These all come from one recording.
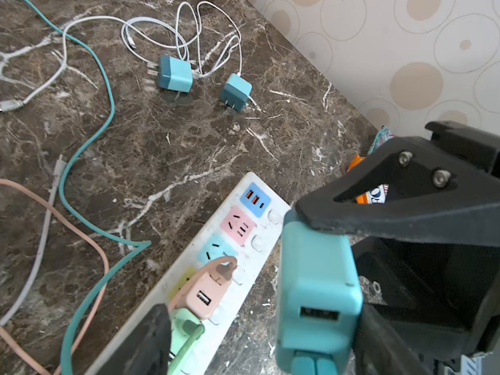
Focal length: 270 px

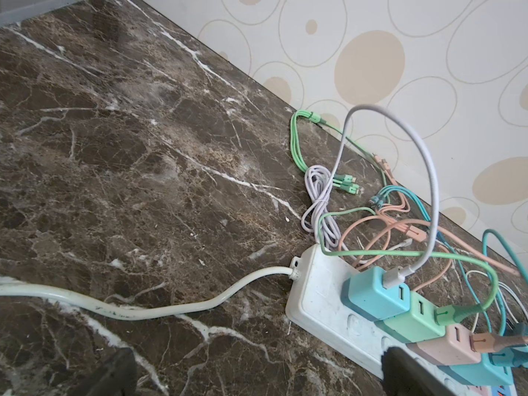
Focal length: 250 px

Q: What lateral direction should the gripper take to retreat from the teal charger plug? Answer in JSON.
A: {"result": "left"}
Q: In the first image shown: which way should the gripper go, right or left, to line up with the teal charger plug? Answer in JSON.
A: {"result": "left"}
